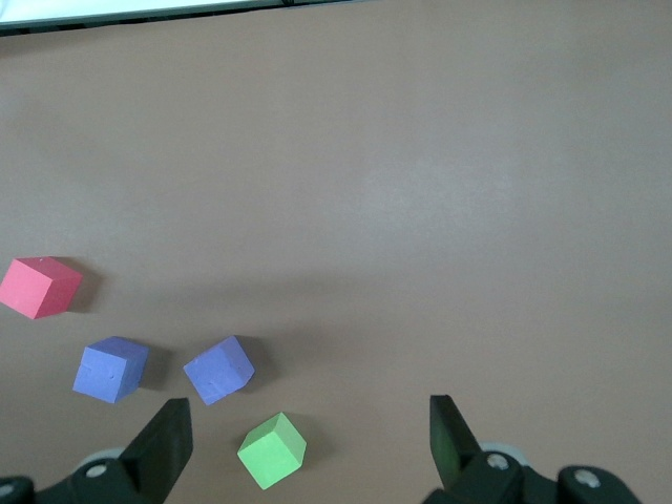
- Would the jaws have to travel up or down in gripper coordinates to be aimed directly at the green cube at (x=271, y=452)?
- down
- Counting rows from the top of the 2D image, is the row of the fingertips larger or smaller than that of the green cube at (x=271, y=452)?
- smaller
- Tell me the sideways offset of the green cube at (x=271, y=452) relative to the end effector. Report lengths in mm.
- left: 72 mm
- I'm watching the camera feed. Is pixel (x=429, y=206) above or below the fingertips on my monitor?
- above
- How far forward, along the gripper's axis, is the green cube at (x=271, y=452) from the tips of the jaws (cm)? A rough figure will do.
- about 33 cm
